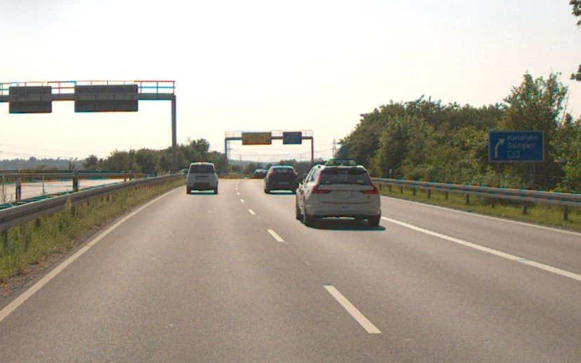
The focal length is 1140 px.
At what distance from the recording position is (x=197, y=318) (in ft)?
36.2

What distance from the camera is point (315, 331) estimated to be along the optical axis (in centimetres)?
1047

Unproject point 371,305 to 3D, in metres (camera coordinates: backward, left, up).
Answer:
(-12.38, -0.87, -1.28)

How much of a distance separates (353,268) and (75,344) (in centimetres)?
761

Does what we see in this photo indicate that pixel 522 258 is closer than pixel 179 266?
No

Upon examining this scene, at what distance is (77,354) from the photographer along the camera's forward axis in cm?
890

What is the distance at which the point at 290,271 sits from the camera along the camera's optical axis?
16.0 metres

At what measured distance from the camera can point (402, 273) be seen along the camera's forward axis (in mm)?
16015

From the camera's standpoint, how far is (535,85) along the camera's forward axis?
47.2 m

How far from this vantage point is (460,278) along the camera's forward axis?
15.3 metres

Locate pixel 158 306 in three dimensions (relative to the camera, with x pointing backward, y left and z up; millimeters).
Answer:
(-11955, 1392, -1263)

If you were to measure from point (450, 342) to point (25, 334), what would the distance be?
3715 mm

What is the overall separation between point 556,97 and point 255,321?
122 feet

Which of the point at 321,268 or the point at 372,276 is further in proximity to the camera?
the point at 321,268

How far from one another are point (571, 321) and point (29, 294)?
5.90 meters

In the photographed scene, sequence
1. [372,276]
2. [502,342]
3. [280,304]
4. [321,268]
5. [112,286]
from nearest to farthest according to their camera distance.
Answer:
1. [502,342]
2. [280,304]
3. [112,286]
4. [372,276]
5. [321,268]

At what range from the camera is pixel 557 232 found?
26267 mm

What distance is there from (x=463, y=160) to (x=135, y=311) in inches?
1631

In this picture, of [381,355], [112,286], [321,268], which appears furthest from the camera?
[321,268]

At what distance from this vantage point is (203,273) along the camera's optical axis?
15469 mm

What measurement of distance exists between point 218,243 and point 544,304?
9.24 meters

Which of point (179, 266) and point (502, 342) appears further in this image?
point (179, 266)

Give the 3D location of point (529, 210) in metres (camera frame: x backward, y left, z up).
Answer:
(-35.24, -7.24, -0.83)
